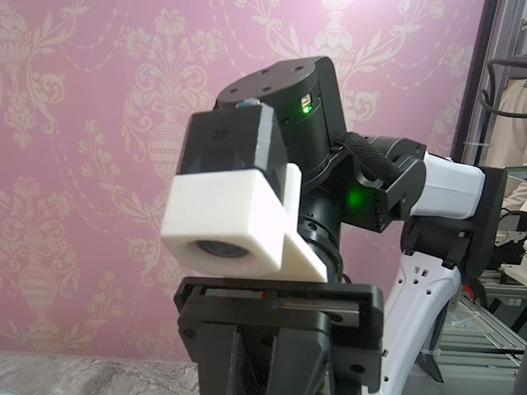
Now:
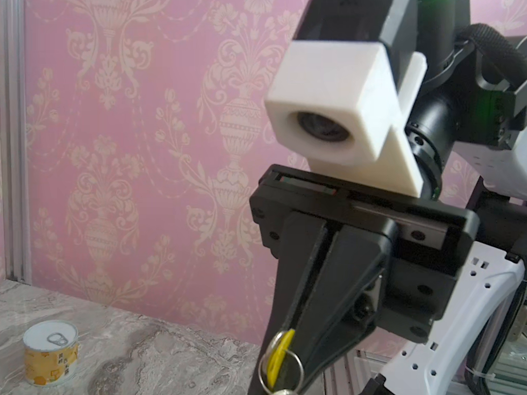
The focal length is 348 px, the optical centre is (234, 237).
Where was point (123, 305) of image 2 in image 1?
[73, 350]
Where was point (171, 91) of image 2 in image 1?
[92, 123]
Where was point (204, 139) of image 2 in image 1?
[135, 167]
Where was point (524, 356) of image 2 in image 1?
[464, 323]
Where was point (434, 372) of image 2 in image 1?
[386, 379]
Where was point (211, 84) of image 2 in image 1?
[134, 111]
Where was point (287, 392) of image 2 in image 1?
moved
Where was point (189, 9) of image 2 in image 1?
[98, 35]
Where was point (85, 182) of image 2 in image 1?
[10, 229]
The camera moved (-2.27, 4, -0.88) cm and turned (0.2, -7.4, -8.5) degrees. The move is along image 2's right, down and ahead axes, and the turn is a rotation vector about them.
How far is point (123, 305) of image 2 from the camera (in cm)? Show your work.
Same point in image 1: (73, 350)
Lens distortion: small, but non-square pixels can throw off triangulation
Depth ≈ 82.3 cm
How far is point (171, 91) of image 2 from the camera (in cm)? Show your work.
Same point in image 1: (92, 123)
Lens distortion: small, but non-square pixels can throw off triangulation
Depth ≈ 67.1 cm
